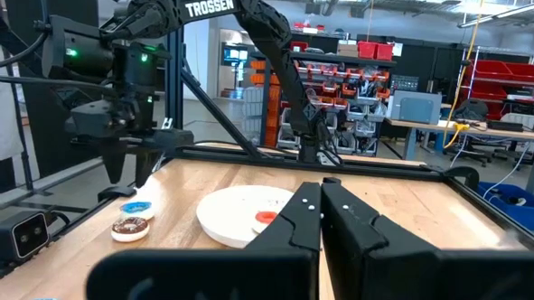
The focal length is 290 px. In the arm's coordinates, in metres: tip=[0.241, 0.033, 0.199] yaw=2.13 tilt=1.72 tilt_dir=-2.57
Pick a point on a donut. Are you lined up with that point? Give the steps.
Donut: pixel (131, 227)
Going straight down, the gripper lands: below the image
Offset right in the image ≈ -0.230 m
Offset up in the image ≈ 0.281 m
Image right, in the arm's axes = (cos(yaw), sin(yaw)) = (cos(2.13), sin(2.13)) = (-0.531, 0.848)
Image up, in the arm's axes = (-sin(yaw), cos(yaw)) = (-0.848, -0.531)
Move = offset right × image right + offset up × image up = -0.230 × (-0.531, 0.848) + 0.281 × (-0.848, -0.531) = (-0.116, -0.344) m
Goal = tip + move = (0.241, 0.033) + (-0.116, -0.344) = (0.125, -0.311) m
Length of the move = √((-0.116)² + (-0.344)²) = 0.363 m
Lined up (within 0.02 m)? 0.363 ≥ 0.02, so no
